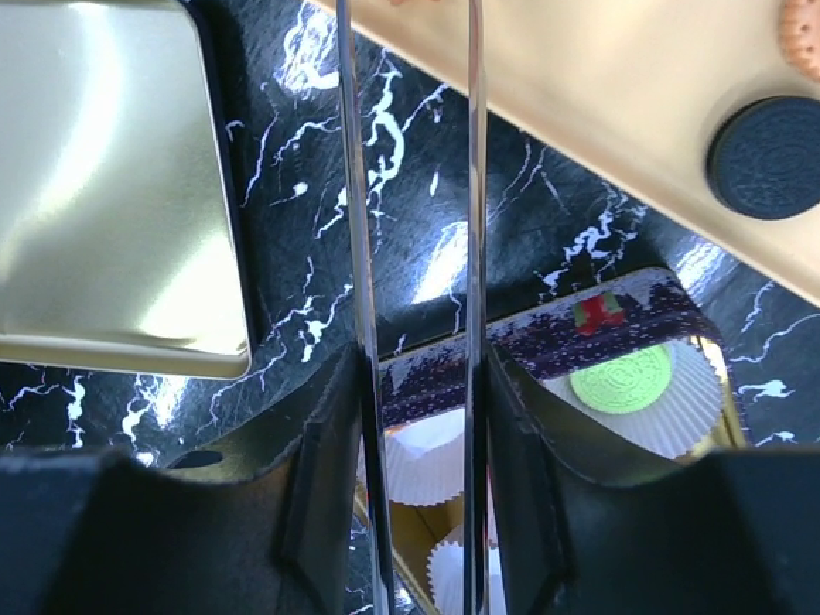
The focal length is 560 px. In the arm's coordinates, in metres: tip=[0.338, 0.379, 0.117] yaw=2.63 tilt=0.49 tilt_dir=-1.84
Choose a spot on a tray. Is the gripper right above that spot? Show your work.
Tray: at (103, 265)
Going straight down, the gripper lands at: (454, 236)
Error right in the image ≈ -0.173 m
Error up in the image ≈ -0.020 m
Image right, in the arm's axes = (cos(yaw), sin(yaw)) = (cos(2.63), sin(2.63)) = (-0.872, 0.490)
Image up, in the arm's axes = (-sin(yaw), cos(yaw)) = (-0.490, -0.872)
Move = error right × image right + error up × image up = -0.173 × (-0.872, 0.490) + (-0.020) × (-0.490, -0.872) = (0.161, -0.067) m
Goal = tip + move = (0.338, 0.379) + (0.161, -0.067) = (0.499, 0.312) m
Distance to move = √(0.161² + (-0.067)²) = 0.174 m
Lined up (within 0.02 m)? 0.174 ≥ 0.02, so no
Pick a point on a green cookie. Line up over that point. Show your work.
Green cookie: at (625, 385)
Going straight down, the gripper lands at: (454, 236)
Error right in the image ≈ 0.080 m
Error up in the image ≈ -0.064 m
Image right, in the arm's axes = (cos(yaw), sin(yaw)) = (cos(2.63), sin(2.63)) = (-0.872, 0.490)
Image up, in the arm's axes = (-sin(yaw), cos(yaw)) = (-0.490, -0.872)
Move = error right × image right + error up × image up = 0.080 × (-0.872, 0.490) + (-0.064) × (-0.490, -0.872) = (-0.038, 0.095) m
Goal = tip + move = (0.338, 0.379) + (-0.038, 0.095) = (0.300, 0.474) m
Distance to move = √((-0.038)² + 0.095²) = 0.102 m
Lined up already (within 0.02 m)? 0.102 ≥ 0.02, so no
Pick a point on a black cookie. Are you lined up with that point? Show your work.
Black cookie: at (779, 154)
Going straight down, the gripper lands at: (454, 236)
Error right in the image ≈ 0.120 m
Error up in the image ≈ 0.040 m
Image right, in the arm's axes = (cos(yaw), sin(yaw)) = (cos(2.63), sin(2.63)) = (-0.872, 0.490)
Image up, in the arm's axes = (-sin(yaw), cos(yaw)) = (-0.490, -0.872)
Move = error right × image right + error up × image up = 0.120 × (-0.872, 0.490) + 0.040 × (-0.490, -0.872) = (-0.124, 0.024) m
Goal = tip + move = (0.338, 0.379) + (-0.124, 0.024) = (0.214, 0.403) m
Distance to move = √((-0.124)² + 0.024²) = 0.126 m
Lined up (within 0.02 m)? 0.126 ≥ 0.02, so no
